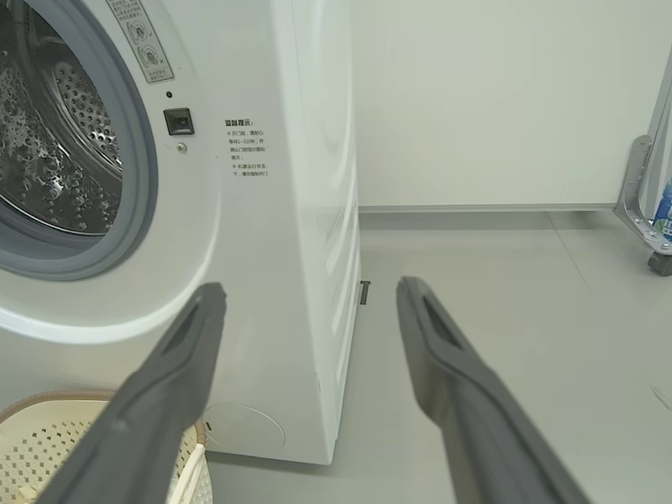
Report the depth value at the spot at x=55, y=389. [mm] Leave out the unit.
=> 559
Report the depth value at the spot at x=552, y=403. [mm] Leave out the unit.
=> 659
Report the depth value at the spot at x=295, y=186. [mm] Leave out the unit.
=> 351
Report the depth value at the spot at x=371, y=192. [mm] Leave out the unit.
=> 1026
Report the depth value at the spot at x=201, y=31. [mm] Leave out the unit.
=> 293
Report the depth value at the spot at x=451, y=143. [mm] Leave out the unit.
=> 949
